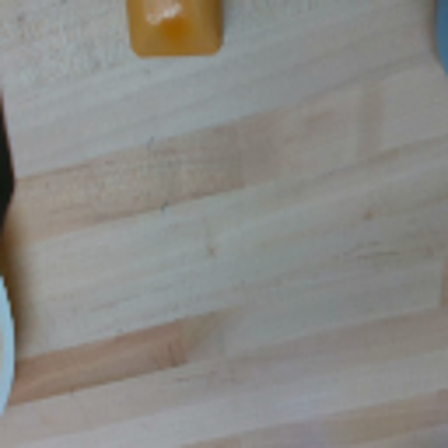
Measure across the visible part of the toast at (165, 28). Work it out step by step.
True size ≈ 4.5 cm
Edges: (131, 28), (222, 28)
Apparent size = 222 - 131 = 91 px
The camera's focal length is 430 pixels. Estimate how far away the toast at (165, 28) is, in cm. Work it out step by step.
Depth = focal length · true size / apparent size = 430 · 4.5 / 91 = 21.3 cm
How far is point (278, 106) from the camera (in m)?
0.26
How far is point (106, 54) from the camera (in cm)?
24.4
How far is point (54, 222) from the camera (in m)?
0.29
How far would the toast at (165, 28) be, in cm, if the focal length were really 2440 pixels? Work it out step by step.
Depth = focal length · true size / apparent size = 2440 · 4.5 / 91 = 120.7 cm
